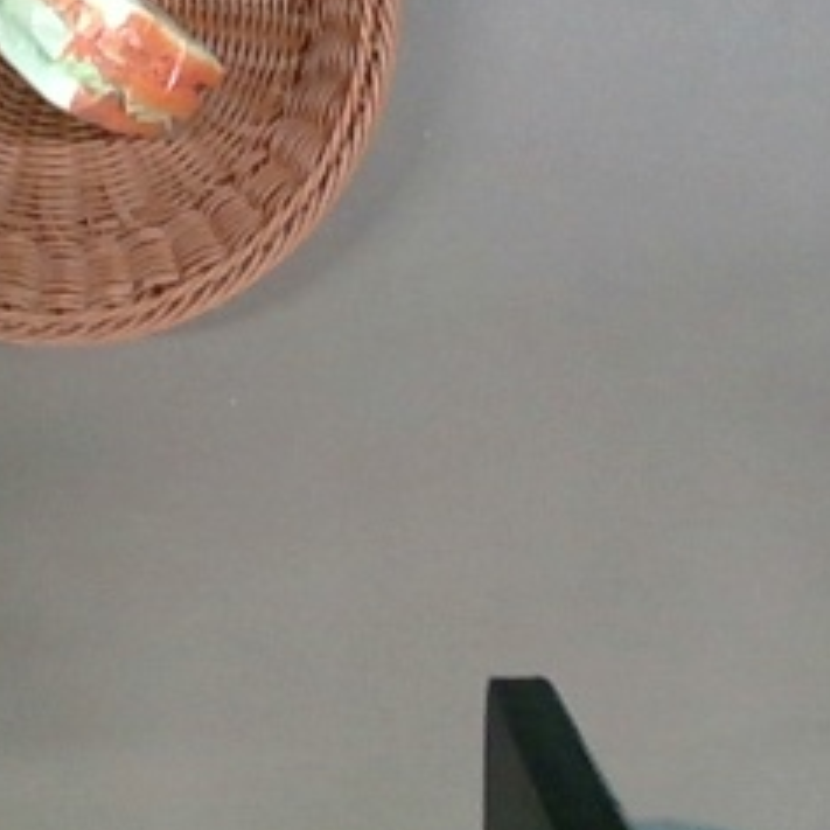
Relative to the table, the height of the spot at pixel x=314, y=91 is 3.1 centimetres.
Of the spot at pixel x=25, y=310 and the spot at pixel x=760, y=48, the spot at pixel x=25, y=310 is higher.
